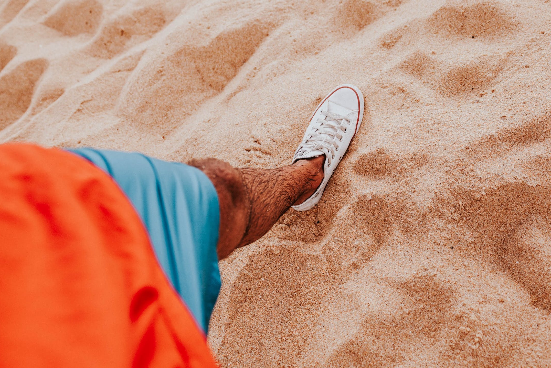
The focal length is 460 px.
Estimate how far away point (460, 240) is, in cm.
73.0
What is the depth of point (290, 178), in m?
0.823
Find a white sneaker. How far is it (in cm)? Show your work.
Position in the image: (331, 134)
Edge pixels: (300, 210), (351, 85)
Span in pixels = sqrt((351 - 300)^2 + (210 - 85)^2) = 135 px
True span: about 26.1 cm
Distance = focal length * true span / span in pixels = 460 * 26.1 / 135 = 88.9 cm
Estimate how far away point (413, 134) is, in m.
0.840
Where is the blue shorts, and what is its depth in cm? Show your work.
Position in the image: (172, 221)
Edge pixels: (129, 152), (208, 325)
Span in pixels = sqrt((208 - 129)^2 + (325 - 152)^2) = 190 px
True span: about 24.8 cm
Distance = focal length * true span / span in pixels = 460 * 24.8 / 190 = 60.0 cm
